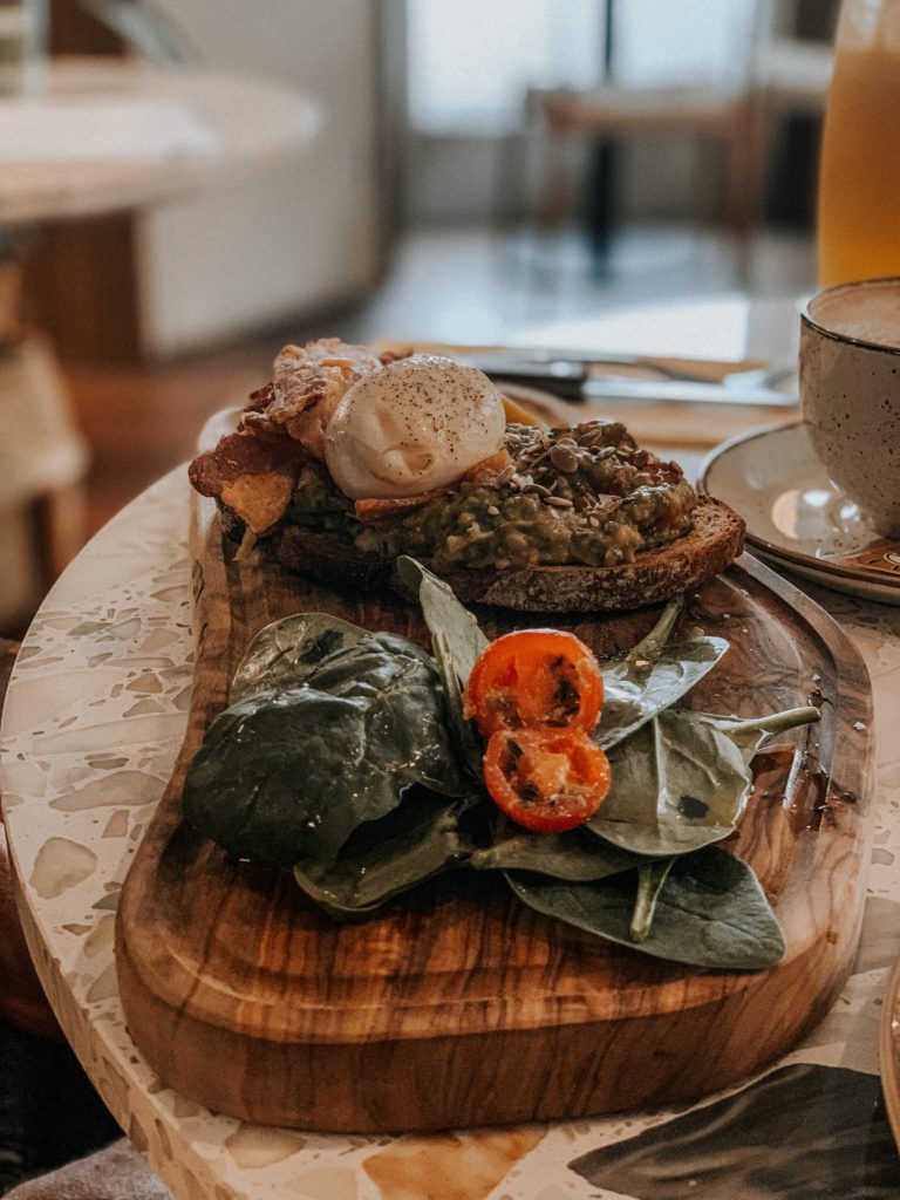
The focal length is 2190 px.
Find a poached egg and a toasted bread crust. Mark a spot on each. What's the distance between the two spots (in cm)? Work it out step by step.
Poached egg: at (413, 429), depth ≈ 60.8 cm
Toasted bread crust: at (544, 580), depth ≈ 60.7 cm
Offset in the image plane ≈ 5.6 cm
Depth offset = 60.8 − 60.7 = 0.1 cm
Distance = √(offset in the image plane² + depth offset²) = √(5.6² + 0.1²) = 5.6 cm
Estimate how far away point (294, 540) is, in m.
0.622
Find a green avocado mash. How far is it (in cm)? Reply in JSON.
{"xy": [526, 508], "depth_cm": 61.3}
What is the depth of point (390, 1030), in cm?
46.2
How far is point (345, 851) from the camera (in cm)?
49.3
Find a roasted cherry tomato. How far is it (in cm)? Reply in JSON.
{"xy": [534, 683], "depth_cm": 50.8}
